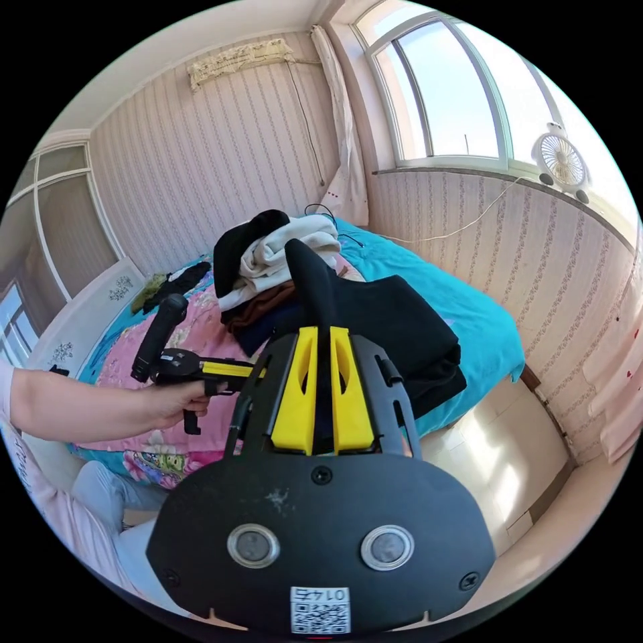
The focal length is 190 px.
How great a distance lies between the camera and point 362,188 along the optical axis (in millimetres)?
1558

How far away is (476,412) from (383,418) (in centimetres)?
100.5

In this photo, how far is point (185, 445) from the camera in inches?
12.04

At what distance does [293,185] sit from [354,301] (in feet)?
6.240

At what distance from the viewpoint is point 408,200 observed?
46.88 inches

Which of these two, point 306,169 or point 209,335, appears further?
point 306,169

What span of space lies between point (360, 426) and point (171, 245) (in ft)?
8.020

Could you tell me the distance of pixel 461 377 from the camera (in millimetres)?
266

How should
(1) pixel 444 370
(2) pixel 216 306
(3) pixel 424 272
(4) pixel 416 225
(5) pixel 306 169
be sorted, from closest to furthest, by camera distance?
(1) pixel 444 370 < (3) pixel 424 272 < (2) pixel 216 306 < (4) pixel 416 225 < (5) pixel 306 169

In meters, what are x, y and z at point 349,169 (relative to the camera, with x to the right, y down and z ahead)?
(0.254, -1.505, 1.400)

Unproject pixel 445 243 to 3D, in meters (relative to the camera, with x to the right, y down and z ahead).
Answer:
(0.836, -0.576, 1.047)

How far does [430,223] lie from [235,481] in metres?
1.540

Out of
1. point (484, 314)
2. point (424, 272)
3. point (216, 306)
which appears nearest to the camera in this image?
point (484, 314)

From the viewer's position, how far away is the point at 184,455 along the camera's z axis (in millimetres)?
295

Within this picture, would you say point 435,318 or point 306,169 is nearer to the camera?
point 435,318

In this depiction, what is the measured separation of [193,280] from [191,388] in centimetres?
118.9

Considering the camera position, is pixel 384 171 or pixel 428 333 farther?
pixel 384 171

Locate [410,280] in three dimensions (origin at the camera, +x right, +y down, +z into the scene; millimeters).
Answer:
(263, -142, 523)

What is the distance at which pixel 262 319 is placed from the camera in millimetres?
462

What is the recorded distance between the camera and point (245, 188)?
1.485m

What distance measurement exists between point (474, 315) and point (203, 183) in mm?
2288

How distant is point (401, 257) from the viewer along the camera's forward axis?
0.643 meters

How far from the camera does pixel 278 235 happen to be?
363 millimetres
